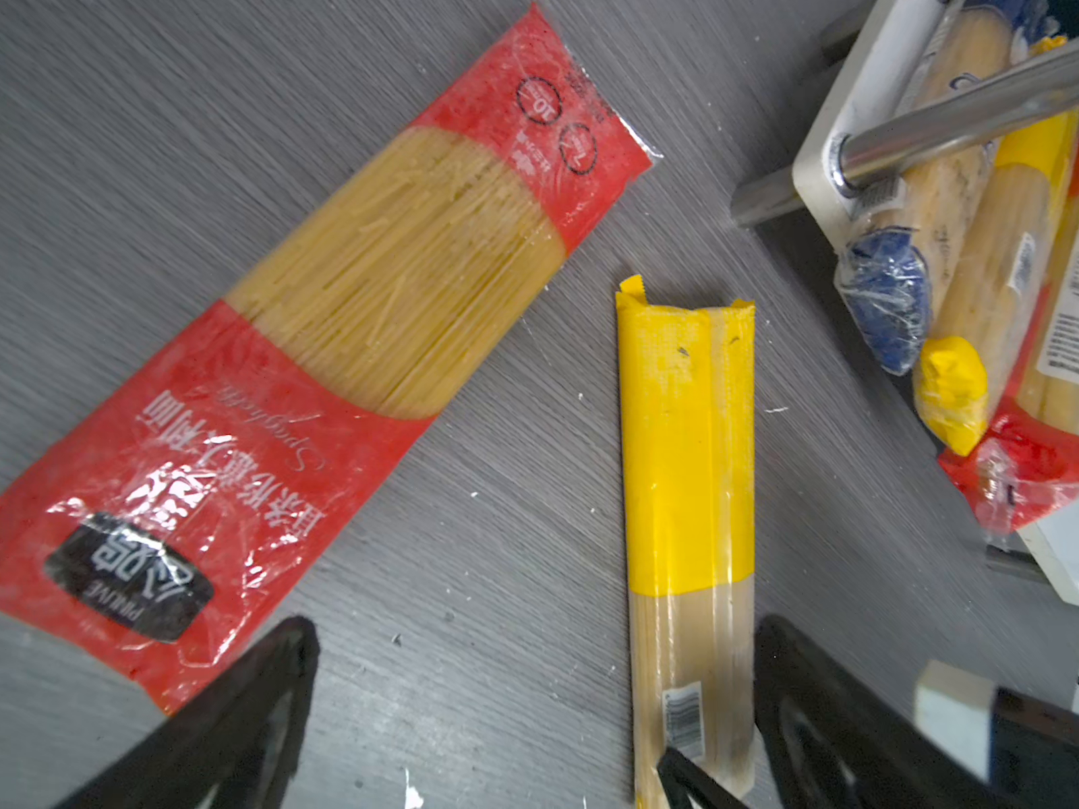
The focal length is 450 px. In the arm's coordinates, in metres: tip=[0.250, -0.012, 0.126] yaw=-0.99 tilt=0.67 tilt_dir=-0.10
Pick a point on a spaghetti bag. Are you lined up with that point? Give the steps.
Spaghetti bag: pixel (155, 534)
Spot straight below the gripper: (404, 524)
Gap right in the picture ≈ -0.081 m
Gap up in the picture ≈ 0.012 m (as if seen from straight overhead; perspective puts the point's pixel below the landing spot)
Picture right, in the arm's axes = (cos(yaw), sin(yaw)) = (cos(-0.99), sin(-0.99)) = (0.549, -0.836)
Picture up, in the arm's axes = (-sin(yaw), cos(yaw)) = (0.836, 0.549)
Move = gap right × picture right + gap up × picture up = -0.081 × (0.549, -0.836) + 0.012 × (0.836, 0.549) = (-0.034, 0.074) m
Target = tip + move = (0.250, -0.012) + (-0.034, 0.074) = (0.216, 0.062) m
Length of the move = √((-0.034)² + 0.074²) = 0.081 m
Lined up (within 0.02 m)? 0.081 ≥ 0.02, so no
